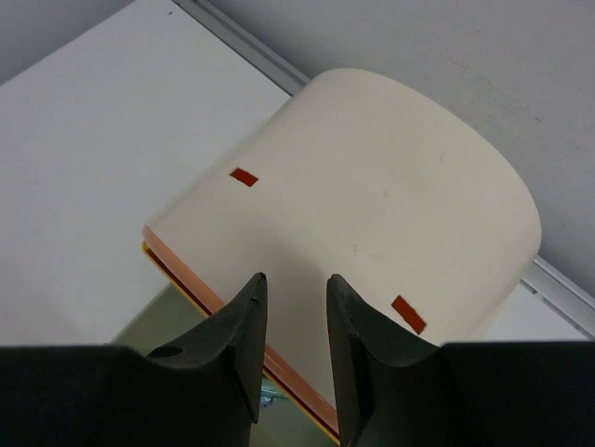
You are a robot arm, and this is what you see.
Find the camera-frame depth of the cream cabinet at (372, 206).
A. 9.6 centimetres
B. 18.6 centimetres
B.

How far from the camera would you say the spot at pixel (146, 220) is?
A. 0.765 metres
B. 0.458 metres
B.

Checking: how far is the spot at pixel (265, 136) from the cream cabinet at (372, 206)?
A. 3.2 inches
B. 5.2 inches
A.

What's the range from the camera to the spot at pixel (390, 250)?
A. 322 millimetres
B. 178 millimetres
B.

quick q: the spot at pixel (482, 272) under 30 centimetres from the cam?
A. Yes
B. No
A.

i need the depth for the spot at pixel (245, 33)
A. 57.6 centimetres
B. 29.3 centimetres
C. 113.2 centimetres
A.

